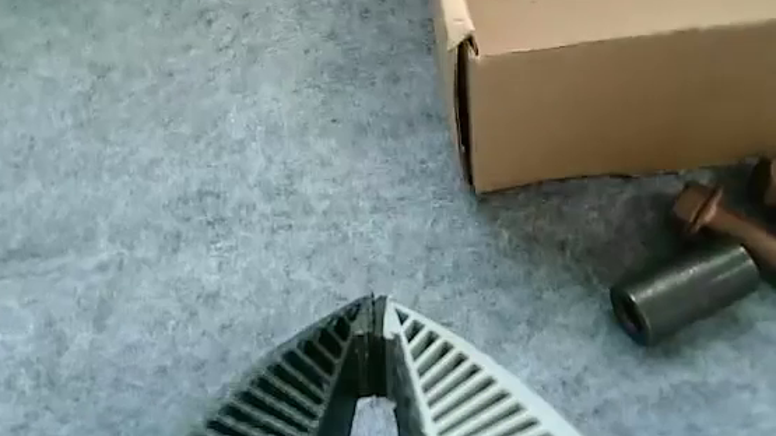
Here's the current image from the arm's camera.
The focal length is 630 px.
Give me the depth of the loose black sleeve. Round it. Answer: About 6 in from the camera.
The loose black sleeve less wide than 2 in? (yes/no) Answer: Yes
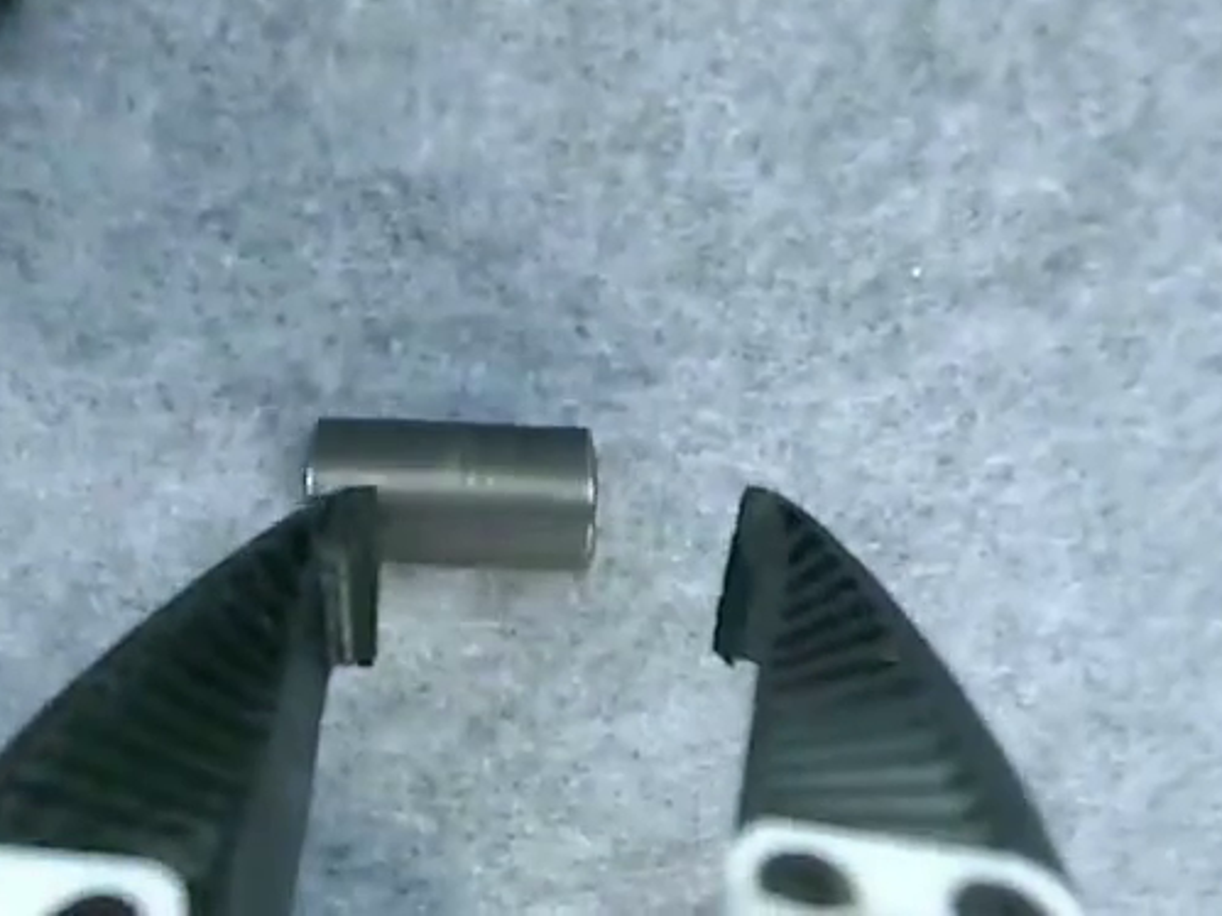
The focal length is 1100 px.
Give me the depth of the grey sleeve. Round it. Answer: About 5 in from the camera.
